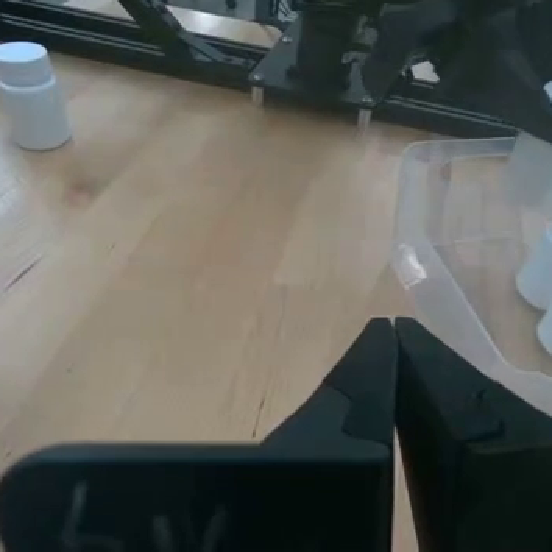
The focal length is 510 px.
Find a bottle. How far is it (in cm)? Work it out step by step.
Position in the image: (33, 100)
Endpoints: (2, 103), (58, 87)
Apparent size = √((58 - 2)² + (103 - 87)²) = 58 px
Actual size ≈ 4.0 cm
Depth = focal length × actual size / apparent size = 510 × 4.0 / 58 = 35.2 cm
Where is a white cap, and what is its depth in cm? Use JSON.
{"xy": [22, 66], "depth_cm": 34.9}
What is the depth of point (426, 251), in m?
0.30
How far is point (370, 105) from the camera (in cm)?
46.9
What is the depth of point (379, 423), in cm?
6.4
